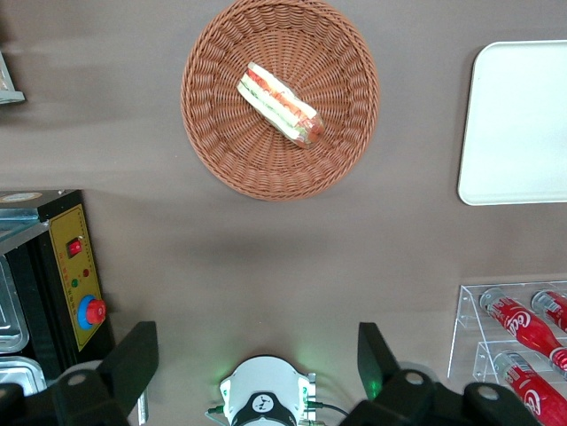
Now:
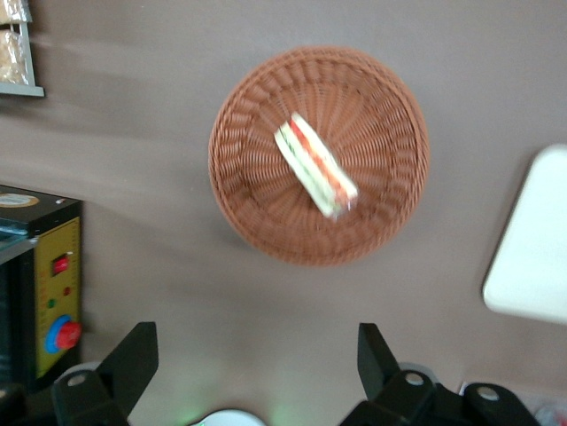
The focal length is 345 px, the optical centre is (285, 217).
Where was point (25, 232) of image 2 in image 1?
[37, 217]
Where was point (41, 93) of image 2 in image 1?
[21, 97]
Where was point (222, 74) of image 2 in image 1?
[179, 43]
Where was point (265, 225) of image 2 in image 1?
[248, 173]
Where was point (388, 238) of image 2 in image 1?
[358, 157]
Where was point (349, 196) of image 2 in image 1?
[310, 117]
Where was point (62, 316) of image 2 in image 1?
[87, 295]
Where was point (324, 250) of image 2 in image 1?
[305, 183]
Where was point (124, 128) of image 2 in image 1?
[103, 113]
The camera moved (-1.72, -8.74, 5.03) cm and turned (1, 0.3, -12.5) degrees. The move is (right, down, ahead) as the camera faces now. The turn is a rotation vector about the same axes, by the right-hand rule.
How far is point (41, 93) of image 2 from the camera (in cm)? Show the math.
Same point in image 1: (21, 97)
Lens distortion: small
Without the rotation = (21, 97) rotated by (-1, -0.3, 12.5) degrees = (52, 49)
Parallax in y = 49 − 93 = -44 px
Pixels from centre = 49 − 217 = -168 px
Depth = (focal length × move down − pixels from centre × move ahead) / parallax = (345 × (-8.74) − (-168) × 5.03) / (-44) = (-3015.3 − (-845.04)) / (-44) = -2170.26 / (-44) = 49.3 cm
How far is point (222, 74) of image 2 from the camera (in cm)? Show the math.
Same point in image 1: (179, 43)
Lens distortion: small
Without the rotation = (179, 43) rotated by (-1, -0.3, 12.5) degrees = (217, 31)
Parallax in y = 31 − 74 = -43 px
Pixels from centre = 31 − 217 = -186 px
Depth = (focal length × move down − pixels from centre × move ahead) / parallax = (345 × (-8.74) − (-186) × 5.03) / (-43) = (-3015.3 − (-935.58)) / (-43) = -2079.72 / (-43) = 48.4 cm
